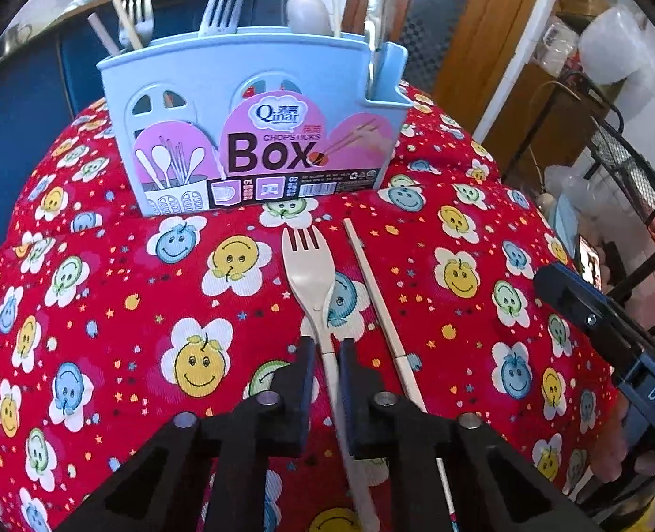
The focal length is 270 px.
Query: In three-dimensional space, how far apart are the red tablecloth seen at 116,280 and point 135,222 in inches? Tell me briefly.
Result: I'd say 1.8 in.
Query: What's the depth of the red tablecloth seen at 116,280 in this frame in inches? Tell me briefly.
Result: Estimated at 4.8 in.
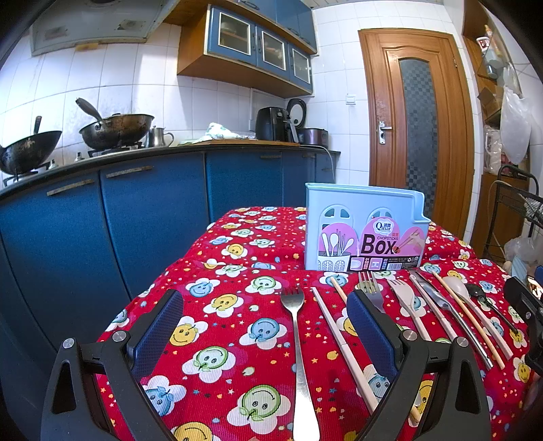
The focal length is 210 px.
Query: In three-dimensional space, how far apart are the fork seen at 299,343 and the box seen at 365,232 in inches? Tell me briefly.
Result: I'd say 6.4 in.
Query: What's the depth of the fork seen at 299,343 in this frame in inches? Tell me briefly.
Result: Estimated at 6.1 in.
